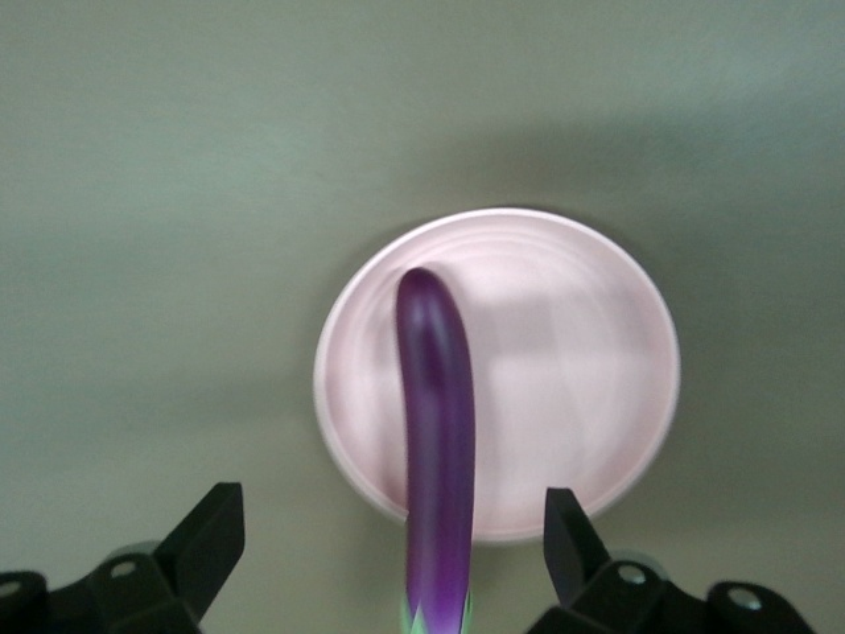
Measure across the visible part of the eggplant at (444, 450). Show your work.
Actual span ≈ 3.4 cm
Edge pixels: (407, 452), (474, 449)
Apparent span = √((474 - 407)² + (452 - 449)²) = 67 px
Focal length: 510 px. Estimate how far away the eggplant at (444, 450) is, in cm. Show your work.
Depth = focal length · actual span / apparent span = 510 · 3.4 / 67 = 25.9 cm
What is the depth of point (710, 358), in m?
0.302
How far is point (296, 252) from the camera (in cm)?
28.7
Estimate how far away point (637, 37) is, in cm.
25.3
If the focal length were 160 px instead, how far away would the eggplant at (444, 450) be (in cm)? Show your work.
Depth = focal length · actual span / apparent span = 160 · 3.4 / 67 = 8.1 cm
